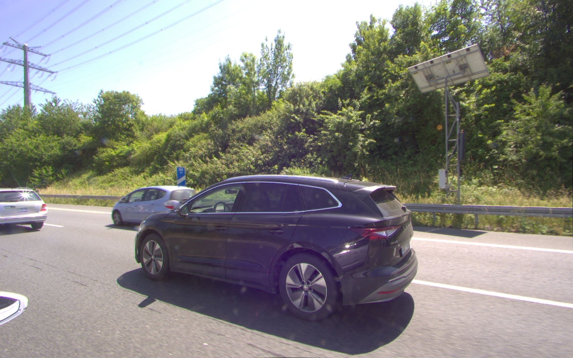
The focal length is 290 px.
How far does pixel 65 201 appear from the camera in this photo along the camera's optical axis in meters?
26.5

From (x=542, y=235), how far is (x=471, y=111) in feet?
28.6

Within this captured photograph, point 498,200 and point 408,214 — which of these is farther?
point 498,200

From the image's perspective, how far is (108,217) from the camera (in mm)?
13713

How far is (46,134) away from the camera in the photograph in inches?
1717

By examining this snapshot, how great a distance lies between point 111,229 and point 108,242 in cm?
254

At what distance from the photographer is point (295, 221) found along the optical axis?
3.30 m

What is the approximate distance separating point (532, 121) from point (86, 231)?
18552mm

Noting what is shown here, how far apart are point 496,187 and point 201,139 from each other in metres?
22.1

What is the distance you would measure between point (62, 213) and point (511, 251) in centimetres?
1969

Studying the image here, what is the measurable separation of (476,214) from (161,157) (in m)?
27.4

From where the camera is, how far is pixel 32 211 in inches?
387

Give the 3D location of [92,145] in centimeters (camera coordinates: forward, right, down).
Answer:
(3762, -2492, -478)

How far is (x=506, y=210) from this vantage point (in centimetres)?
986

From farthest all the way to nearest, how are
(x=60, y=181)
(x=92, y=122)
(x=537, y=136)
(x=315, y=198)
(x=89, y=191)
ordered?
(x=92, y=122)
(x=60, y=181)
(x=89, y=191)
(x=537, y=136)
(x=315, y=198)

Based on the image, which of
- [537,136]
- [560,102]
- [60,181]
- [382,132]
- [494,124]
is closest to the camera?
[560,102]

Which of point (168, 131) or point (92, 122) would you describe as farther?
point (92, 122)

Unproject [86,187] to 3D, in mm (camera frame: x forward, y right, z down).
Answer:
(29201, -19913, 304)

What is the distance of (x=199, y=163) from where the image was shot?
23336 millimetres

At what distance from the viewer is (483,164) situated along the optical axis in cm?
1419

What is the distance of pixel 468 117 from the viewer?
15.2 m

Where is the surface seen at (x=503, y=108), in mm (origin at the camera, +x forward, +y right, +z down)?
(15319, 11304, -3815)

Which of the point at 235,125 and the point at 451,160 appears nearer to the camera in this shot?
the point at 451,160
